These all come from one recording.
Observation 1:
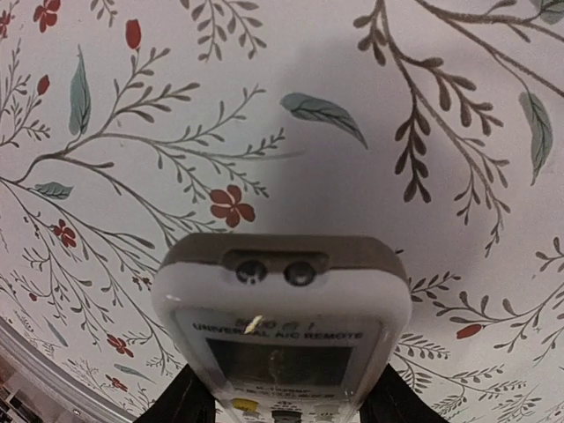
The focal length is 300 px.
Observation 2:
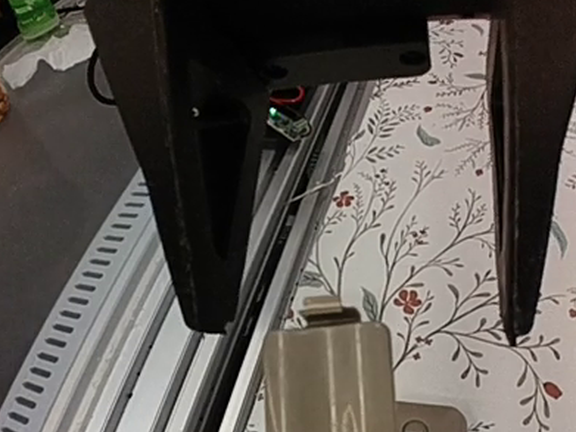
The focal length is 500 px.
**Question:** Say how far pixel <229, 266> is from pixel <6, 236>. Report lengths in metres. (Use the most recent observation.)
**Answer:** 0.343 metres

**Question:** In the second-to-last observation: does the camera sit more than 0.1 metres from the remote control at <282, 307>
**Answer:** No

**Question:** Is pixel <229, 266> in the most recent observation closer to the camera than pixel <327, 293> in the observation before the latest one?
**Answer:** No

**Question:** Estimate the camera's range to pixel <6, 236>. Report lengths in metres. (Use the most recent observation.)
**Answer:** 0.376 metres

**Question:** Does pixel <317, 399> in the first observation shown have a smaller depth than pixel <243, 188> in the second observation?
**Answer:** Yes

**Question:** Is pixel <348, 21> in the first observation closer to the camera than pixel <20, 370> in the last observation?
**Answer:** Yes

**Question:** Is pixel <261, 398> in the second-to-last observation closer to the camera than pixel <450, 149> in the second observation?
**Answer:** Yes

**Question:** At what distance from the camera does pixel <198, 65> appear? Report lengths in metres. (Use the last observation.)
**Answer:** 0.109 metres

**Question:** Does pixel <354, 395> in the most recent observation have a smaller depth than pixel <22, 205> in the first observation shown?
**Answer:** Yes

